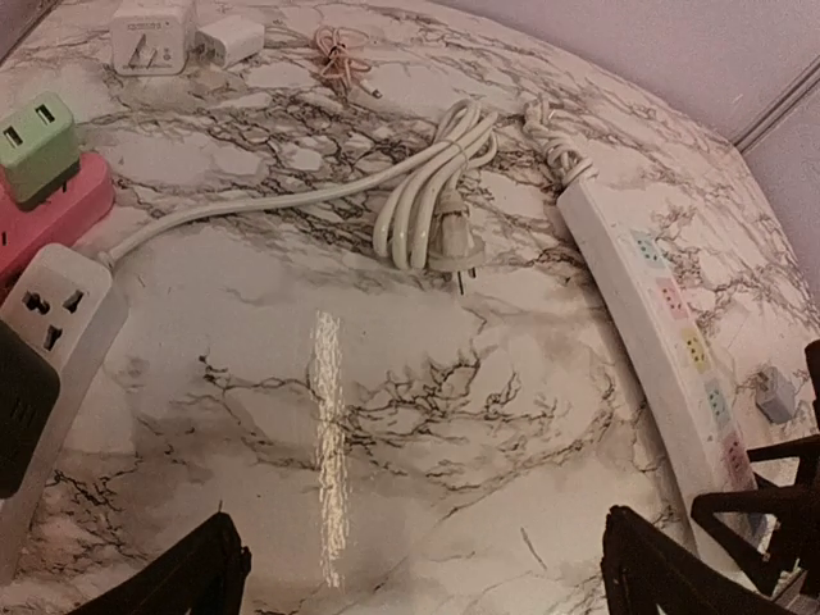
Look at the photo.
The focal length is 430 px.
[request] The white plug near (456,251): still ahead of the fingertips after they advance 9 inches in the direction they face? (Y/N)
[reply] N
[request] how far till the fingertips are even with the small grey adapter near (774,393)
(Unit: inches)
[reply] Approximately 7.5 inches
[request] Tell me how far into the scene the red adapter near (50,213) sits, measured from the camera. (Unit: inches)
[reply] Approximately 6.2 inches
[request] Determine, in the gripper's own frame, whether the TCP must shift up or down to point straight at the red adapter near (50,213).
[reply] Up
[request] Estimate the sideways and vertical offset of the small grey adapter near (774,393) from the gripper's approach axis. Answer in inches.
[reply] 13.3 inches right, 4.3 inches down
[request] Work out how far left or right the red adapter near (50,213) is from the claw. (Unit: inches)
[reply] 7.2 inches left
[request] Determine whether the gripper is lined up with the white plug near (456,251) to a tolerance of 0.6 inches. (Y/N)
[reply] N
